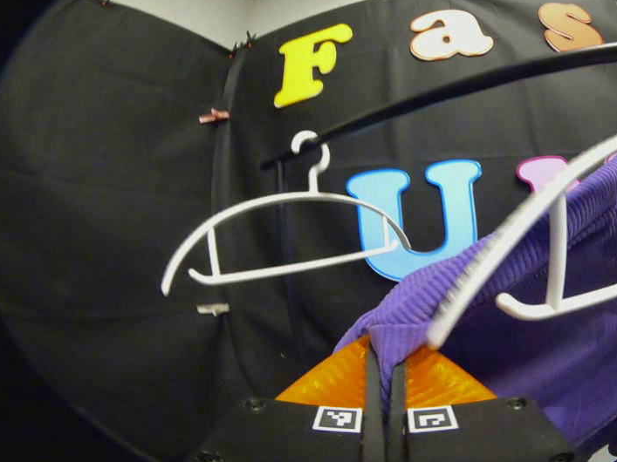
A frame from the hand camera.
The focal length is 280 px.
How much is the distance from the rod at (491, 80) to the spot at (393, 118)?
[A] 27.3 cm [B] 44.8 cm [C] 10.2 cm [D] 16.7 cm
C
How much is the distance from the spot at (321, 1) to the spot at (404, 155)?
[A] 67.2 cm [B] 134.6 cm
B
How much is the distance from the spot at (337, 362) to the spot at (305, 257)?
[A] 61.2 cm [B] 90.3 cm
A
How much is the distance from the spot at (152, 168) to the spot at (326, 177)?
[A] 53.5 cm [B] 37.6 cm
A
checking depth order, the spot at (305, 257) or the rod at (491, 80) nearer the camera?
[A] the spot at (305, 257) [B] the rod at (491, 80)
B
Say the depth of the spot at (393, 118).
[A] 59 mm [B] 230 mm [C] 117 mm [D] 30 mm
B
